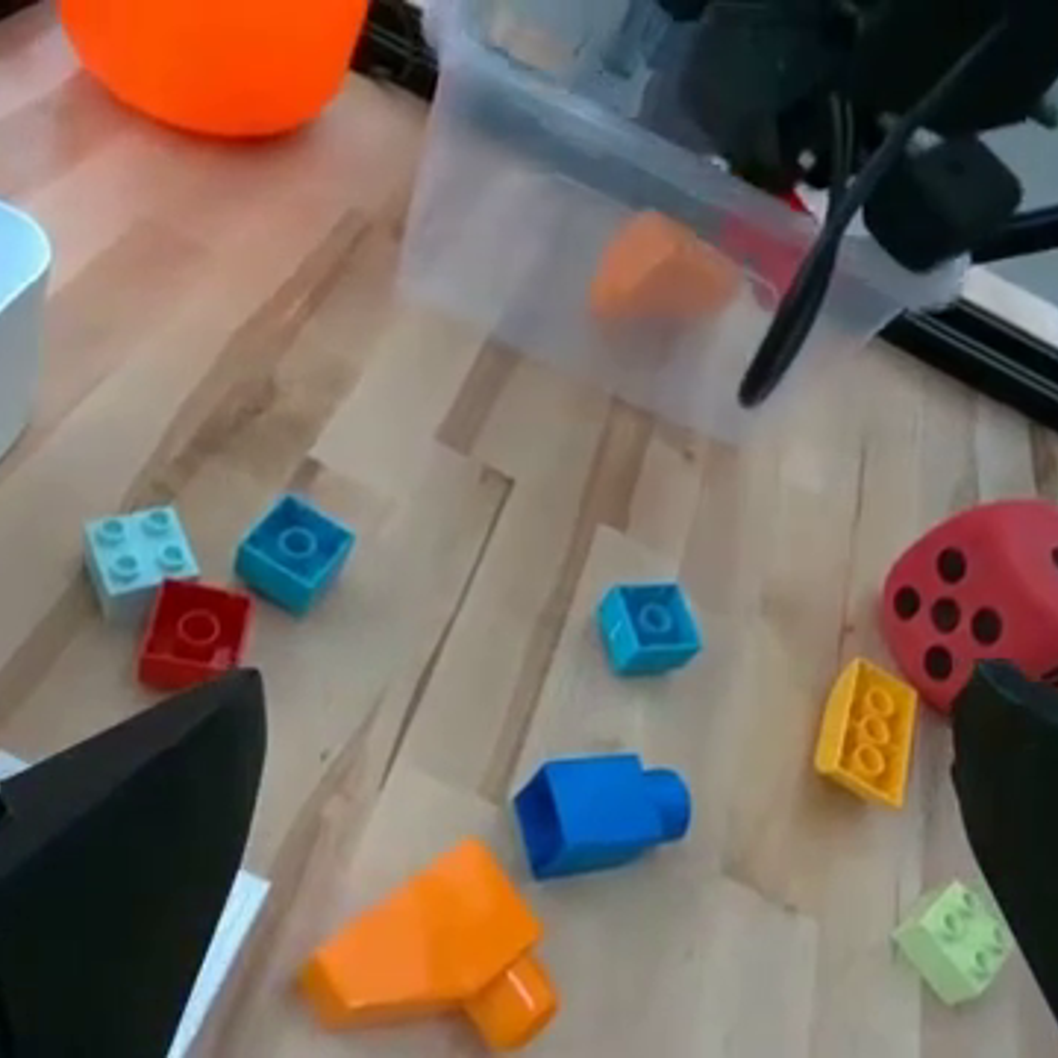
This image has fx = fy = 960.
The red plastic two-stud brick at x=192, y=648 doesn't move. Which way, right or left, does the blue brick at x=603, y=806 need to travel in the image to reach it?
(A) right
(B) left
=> (B) left
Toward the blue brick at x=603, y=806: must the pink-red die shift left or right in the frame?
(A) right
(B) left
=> (B) left
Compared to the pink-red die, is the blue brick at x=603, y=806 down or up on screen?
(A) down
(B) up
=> (A) down
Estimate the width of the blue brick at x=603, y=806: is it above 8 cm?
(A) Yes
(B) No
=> (B) No
